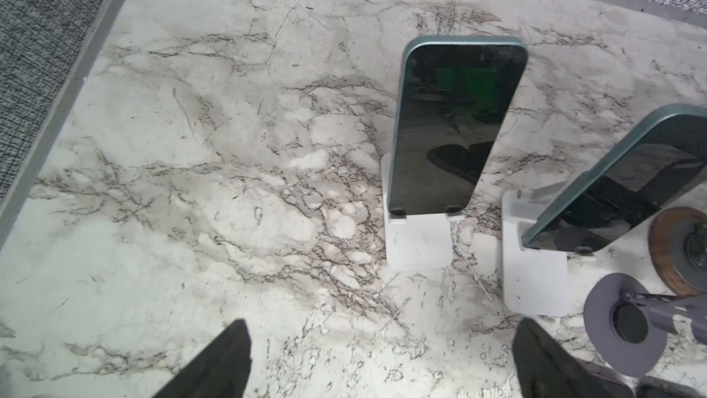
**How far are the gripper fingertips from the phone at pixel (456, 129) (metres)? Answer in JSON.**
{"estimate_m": 0.134}

